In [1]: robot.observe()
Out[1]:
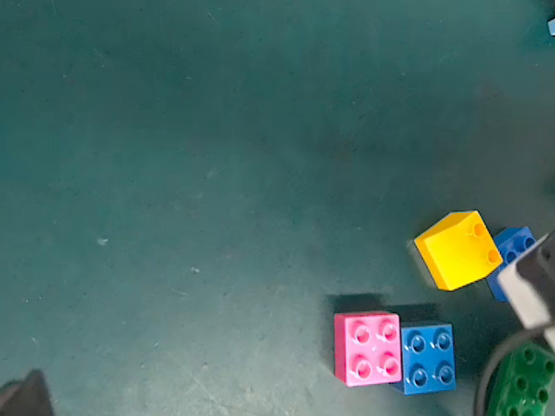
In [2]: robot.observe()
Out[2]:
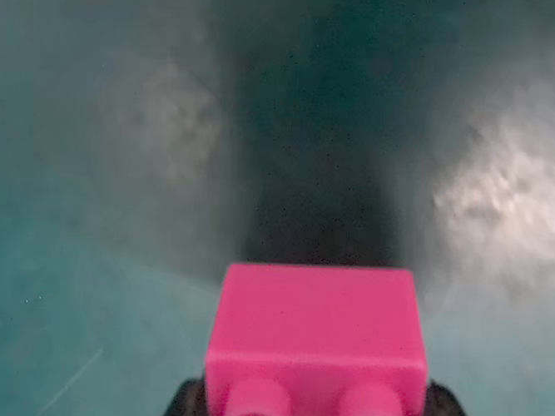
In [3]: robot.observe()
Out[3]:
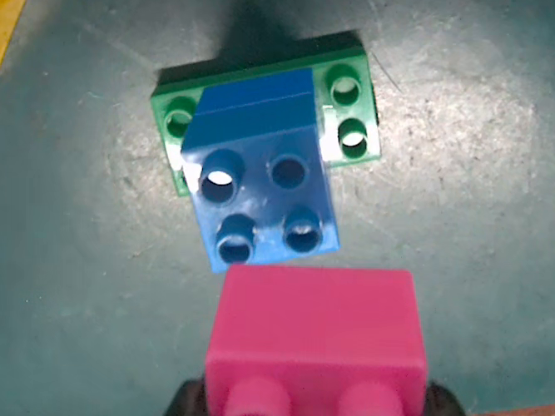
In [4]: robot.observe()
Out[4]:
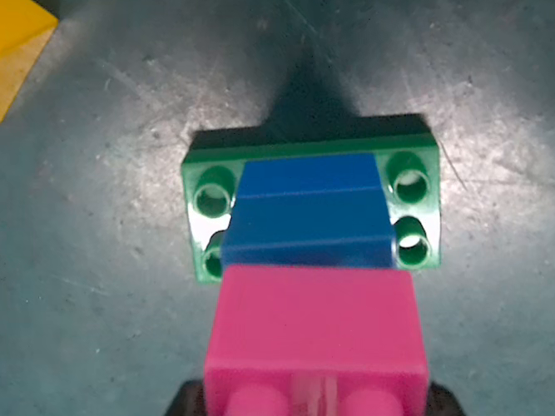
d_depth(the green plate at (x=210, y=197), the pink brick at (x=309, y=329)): 0.054 m
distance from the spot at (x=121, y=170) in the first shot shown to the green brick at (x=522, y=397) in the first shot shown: 0.230 m
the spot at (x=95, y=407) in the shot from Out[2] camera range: 0.142 m
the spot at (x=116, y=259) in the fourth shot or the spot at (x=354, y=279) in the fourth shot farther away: the spot at (x=116, y=259) in the fourth shot
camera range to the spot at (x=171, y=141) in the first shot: 0.307 m
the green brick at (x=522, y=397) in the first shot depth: 0.288 m
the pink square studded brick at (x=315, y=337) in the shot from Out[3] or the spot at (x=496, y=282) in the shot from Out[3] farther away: the spot at (x=496, y=282) in the shot from Out[3]
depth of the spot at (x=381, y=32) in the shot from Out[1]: 0.337 m
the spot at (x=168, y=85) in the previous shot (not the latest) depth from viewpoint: 0.166 m
